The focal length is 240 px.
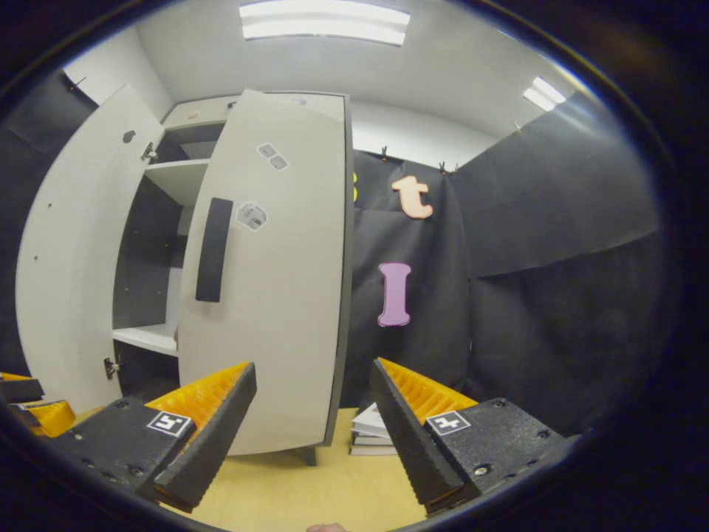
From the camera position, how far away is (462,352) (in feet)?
3.250

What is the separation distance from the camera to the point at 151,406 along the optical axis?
0.056m

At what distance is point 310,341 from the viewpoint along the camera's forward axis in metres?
0.354

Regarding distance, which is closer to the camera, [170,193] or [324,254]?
[324,254]

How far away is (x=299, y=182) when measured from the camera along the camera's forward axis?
388 mm

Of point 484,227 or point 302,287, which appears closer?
point 302,287

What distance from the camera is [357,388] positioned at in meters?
0.876

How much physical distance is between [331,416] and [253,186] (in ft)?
1.573

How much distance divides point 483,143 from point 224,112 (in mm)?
2055

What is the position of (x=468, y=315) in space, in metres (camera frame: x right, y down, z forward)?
(0.565, 0.258, 1.034)

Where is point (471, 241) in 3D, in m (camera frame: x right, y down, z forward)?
(0.590, -0.139, 1.073)

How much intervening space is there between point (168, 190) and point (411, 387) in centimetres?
73.9

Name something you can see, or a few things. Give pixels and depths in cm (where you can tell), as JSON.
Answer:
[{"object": "shoe cabinet", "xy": [182, 140], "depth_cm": 46.1}, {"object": "tabletop", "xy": [292, 495]}]

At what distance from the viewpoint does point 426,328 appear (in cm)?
98.7

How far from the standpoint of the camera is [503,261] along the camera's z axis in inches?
35.92

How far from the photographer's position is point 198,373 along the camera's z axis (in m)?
0.264

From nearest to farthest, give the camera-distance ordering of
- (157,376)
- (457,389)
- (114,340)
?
(114,340) < (157,376) < (457,389)

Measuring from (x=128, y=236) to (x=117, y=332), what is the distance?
255mm
